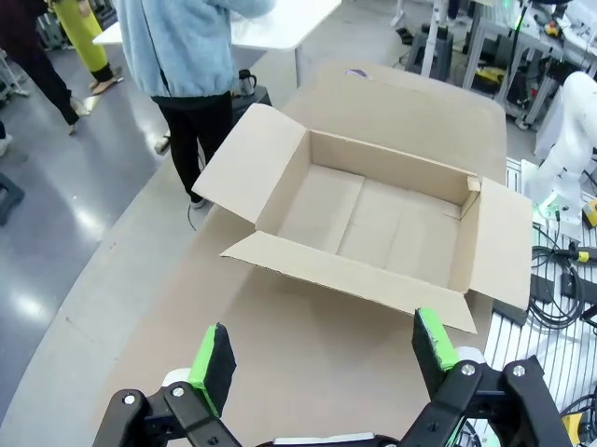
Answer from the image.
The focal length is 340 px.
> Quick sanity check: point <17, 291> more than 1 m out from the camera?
Yes.
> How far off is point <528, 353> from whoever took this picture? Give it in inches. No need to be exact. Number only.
24
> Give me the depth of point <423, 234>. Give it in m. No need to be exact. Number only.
0.64
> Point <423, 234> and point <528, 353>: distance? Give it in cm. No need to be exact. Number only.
41
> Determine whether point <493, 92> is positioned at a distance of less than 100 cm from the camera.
No.
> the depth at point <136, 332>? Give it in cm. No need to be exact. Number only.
56
